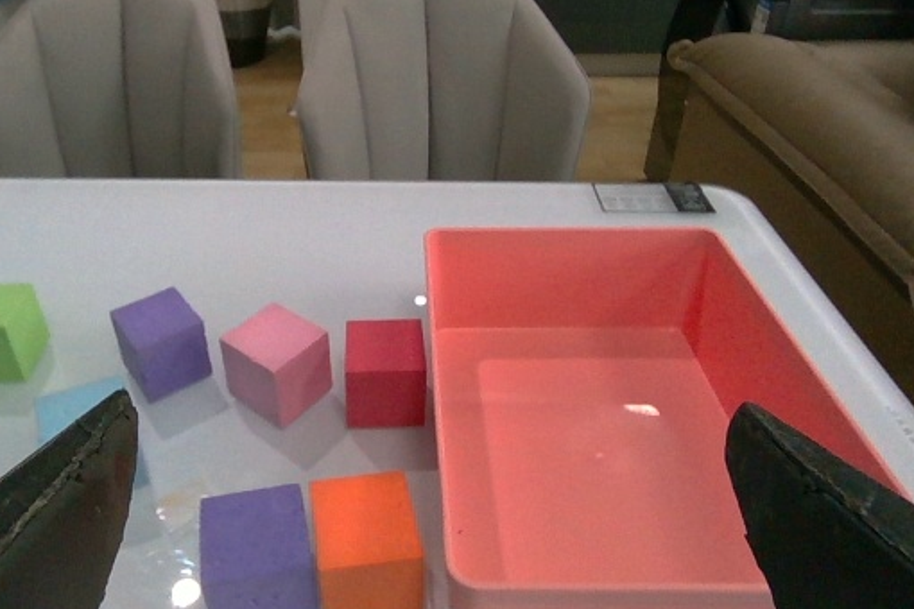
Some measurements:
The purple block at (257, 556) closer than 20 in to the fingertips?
yep
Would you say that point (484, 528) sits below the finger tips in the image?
yep
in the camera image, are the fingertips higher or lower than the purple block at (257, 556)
higher
